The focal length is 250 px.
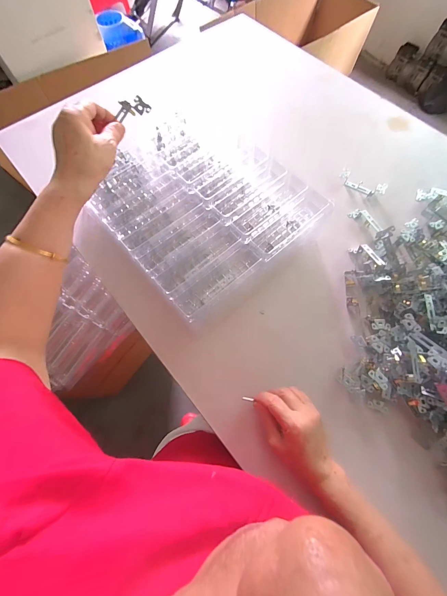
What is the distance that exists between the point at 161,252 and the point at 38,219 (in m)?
0.194

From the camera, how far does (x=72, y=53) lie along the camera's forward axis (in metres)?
1.475

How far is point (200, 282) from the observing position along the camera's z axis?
0.435 meters

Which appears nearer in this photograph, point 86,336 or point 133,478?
point 133,478

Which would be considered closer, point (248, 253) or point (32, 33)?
point (248, 253)

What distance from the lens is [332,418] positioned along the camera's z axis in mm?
442

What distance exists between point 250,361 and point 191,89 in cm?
88.9

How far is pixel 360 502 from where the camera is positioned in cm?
34.6

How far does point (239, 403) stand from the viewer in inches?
18.17

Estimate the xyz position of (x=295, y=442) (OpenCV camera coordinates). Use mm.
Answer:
(101, 202, 354)

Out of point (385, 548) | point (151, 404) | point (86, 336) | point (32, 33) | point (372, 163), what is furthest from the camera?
point (32, 33)

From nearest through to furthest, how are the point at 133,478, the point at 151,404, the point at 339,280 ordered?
the point at 133,478
the point at 339,280
the point at 151,404

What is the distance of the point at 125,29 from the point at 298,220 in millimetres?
2225

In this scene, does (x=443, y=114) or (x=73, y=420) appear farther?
(x=443, y=114)

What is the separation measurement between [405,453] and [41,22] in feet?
7.492

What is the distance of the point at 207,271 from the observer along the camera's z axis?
0.442 m

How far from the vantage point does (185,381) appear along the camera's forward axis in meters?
0.454

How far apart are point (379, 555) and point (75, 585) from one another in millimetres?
365

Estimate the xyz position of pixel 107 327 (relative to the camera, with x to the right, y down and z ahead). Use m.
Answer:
(-0.316, 0.081, 0.689)

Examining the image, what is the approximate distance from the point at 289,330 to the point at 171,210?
1.104ft

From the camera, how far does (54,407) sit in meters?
0.267

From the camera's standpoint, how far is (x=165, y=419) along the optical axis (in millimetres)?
1124

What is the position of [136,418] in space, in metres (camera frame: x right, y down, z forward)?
(-0.368, 0.512, 1.075)
